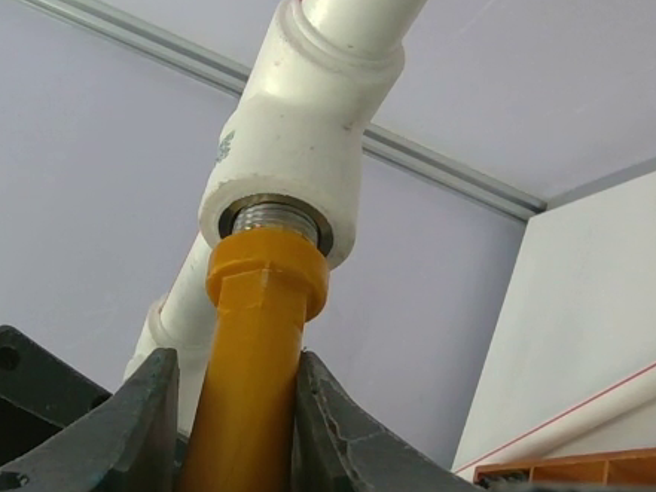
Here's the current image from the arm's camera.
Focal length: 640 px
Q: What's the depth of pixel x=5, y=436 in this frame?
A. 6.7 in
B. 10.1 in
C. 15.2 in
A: A.
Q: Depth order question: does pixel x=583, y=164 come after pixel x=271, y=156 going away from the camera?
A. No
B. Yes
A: B.
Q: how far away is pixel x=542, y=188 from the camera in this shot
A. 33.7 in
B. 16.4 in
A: A.
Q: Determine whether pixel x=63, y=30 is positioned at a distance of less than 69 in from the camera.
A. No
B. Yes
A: B.
